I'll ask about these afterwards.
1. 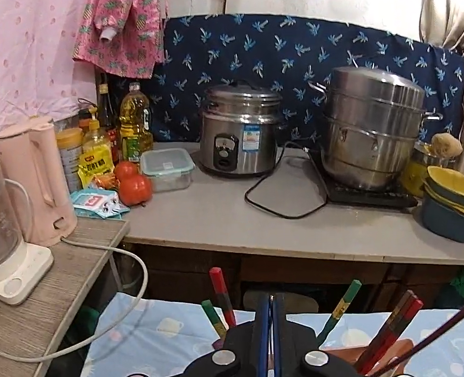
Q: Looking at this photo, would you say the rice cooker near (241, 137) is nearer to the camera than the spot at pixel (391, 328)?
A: No.
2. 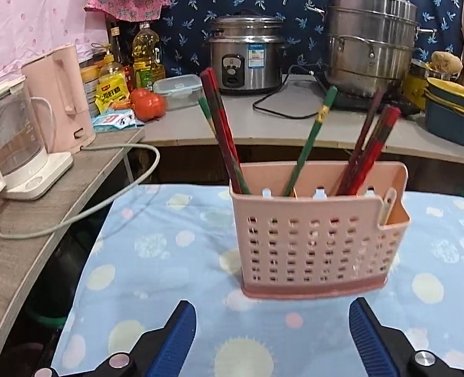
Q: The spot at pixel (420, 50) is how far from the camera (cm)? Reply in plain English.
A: The range from the camera to the spot at pixel (420, 50) is 83.5 cm.
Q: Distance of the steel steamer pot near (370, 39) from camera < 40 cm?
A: No.
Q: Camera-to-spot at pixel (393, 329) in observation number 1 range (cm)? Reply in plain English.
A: Looking through the camera, the spot at pixel (393, 329) in observation number 1 is about 21.0 cm away.
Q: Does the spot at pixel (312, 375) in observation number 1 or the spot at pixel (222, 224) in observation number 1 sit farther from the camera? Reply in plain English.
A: Of the spot at pixel (312, 375) in observation number 1 and the spot at pixel (222, 224) in observation number 1, the more distant from the viewpoint is the spot at pixel (222, 224) in observation number 1.
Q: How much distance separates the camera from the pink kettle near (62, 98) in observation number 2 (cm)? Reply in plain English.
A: Judging by eye, the pink kettle near (62, 98) in observation number 2 is 51.5 cm from the camera.
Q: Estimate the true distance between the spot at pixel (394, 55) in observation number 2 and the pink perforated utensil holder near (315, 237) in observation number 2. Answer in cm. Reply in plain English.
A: A straight line from the spot at pixel (394, 55) in observation number 2 to the pink perforated utensil holder near (315, 237) in observation number 2 would be 67.7 cm long.
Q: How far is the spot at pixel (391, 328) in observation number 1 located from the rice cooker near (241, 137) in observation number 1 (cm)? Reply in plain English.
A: As the crow flies, the spot at pixel (391, 328) in observation number 1 to the rice cooker near (241, 137) in observation number 1 is 64.7 cm.
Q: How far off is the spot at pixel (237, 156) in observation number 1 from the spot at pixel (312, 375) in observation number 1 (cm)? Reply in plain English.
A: The actual distance between the spot at pixel (312, 375) in observation number 1 and the spot at pixel (237, 156) in observation number 1 is close to 75.7 cm.
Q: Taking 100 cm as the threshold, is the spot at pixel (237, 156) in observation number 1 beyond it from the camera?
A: No.
